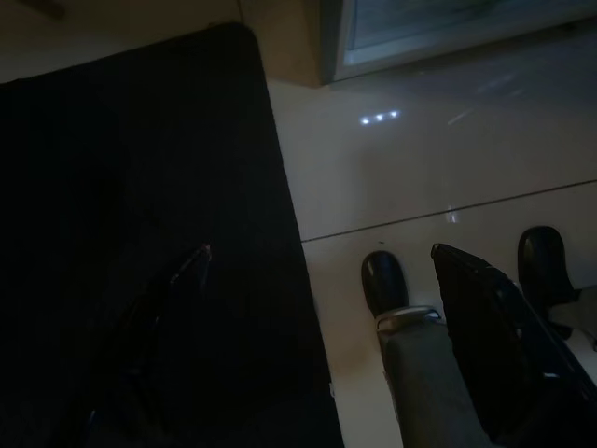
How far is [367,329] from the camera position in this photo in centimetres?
60.9

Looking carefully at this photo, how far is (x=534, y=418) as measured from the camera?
0.07 m

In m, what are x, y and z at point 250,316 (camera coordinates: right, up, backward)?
(-0.084, -0.154, -0.621)

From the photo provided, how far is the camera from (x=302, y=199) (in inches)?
24.31

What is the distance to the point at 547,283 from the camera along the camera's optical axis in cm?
55.6

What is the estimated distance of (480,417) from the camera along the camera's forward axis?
0.272 ft

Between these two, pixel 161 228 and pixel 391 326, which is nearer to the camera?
pixel 391 326

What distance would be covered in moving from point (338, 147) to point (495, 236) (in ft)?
0.93

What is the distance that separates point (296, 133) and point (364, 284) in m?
0.27

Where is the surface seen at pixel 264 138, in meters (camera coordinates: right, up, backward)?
(-0.061, 0.138, -0.623)

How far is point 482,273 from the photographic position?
0.290ft

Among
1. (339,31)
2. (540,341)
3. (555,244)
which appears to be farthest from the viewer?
(555,244)

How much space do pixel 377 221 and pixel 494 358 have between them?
539mm

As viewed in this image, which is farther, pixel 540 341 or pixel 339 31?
pixel 339 31

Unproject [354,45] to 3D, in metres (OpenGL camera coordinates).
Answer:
(0.070, 0.235, -0.503)

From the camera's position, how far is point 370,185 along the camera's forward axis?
2.002ft

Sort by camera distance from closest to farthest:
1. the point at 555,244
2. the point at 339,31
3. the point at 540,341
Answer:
the point at 540,341 < the point at 339,31 < the point at 555,244

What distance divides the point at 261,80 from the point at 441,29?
0.28m

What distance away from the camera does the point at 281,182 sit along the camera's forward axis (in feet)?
2.04

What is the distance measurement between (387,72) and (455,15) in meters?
0.13

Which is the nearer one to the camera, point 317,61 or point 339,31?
point 339,31

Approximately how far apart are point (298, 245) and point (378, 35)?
32.6cm

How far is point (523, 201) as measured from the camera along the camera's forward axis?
0.59 metres
